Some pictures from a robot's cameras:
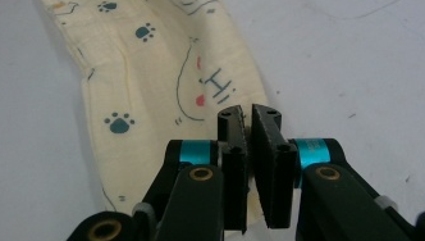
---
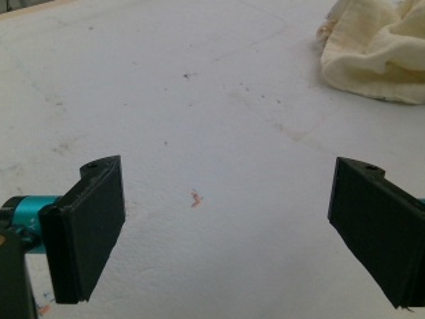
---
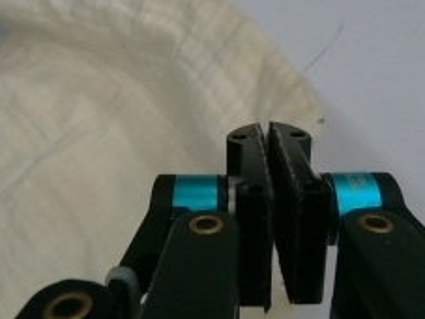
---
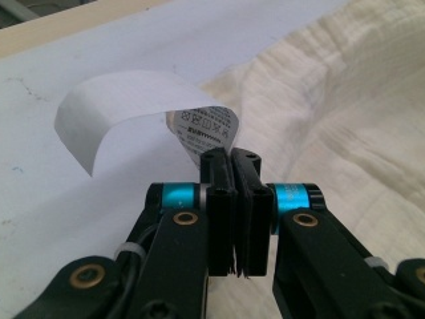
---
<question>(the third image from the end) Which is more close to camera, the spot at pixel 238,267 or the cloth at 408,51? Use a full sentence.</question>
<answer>Between the cloth at 408,51 and the spot at pixel 238,267, the nearer to the camera turns out to be the spot at pixel 238,267.</answer>
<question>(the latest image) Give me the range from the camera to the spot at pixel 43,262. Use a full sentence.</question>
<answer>Judging by eye, the spot at pixel 43,262 is 143 millimeters from the camera.</answer>
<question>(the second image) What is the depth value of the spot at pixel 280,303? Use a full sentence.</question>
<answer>The spot at pixel 280,303 has a depth from the camera of 145 millimeters.</answer>
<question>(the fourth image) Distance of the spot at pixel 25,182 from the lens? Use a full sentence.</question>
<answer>The estimated depth of the spot at pixel 25,182 from the camera is 167 millimeters.</answer>
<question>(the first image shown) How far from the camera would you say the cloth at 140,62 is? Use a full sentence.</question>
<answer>The camera is separated from the cloth at 140,62 by 190 millimeters.</answer>
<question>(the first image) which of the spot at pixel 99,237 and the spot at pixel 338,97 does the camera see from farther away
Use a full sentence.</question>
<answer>Between the spot at pixel 99,237 and the spot at pixel 338,97, the one lying at greater depth is the spot at pixel 338,97.</answer>
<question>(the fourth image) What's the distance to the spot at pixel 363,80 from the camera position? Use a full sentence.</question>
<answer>The camera is separated from the spot at pixel 363,80 by 229 millimeters.</answer>
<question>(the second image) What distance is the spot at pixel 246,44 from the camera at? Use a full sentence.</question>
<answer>The estimated depth of the spot at pixel 246,44 from the camera is 317 millimeters.</answer>
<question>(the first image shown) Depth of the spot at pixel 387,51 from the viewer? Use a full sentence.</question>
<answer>Seen from the camera, the spot at pixel 387,51 lies at a depth of 176 millimeters.</answer>
